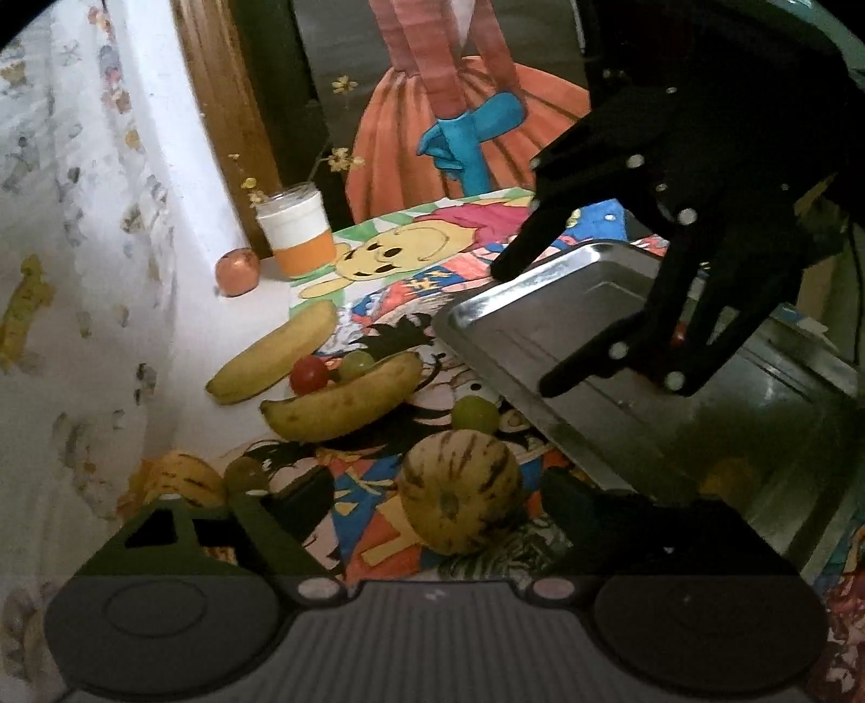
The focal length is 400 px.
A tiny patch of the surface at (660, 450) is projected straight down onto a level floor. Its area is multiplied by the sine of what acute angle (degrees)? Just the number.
89

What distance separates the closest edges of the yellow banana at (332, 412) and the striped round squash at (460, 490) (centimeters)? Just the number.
7.4

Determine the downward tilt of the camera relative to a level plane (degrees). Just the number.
35

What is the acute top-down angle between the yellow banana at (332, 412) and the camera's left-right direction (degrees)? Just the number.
16

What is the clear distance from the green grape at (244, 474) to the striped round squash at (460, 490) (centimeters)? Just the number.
9.6

